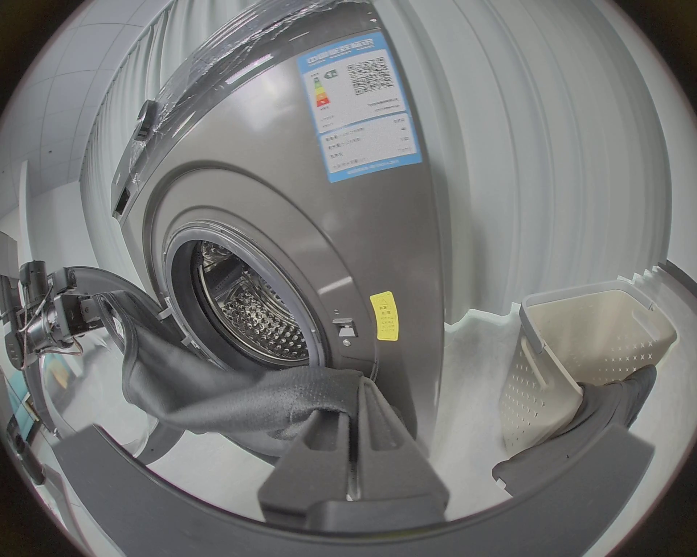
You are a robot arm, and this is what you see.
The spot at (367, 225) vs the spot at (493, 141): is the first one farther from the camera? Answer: No
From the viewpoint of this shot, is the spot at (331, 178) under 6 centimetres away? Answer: No
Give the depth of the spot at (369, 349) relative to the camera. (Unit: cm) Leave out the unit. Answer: 19.8
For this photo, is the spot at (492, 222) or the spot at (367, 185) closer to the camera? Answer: spot at (367, 185)
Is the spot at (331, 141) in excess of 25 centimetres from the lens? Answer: No
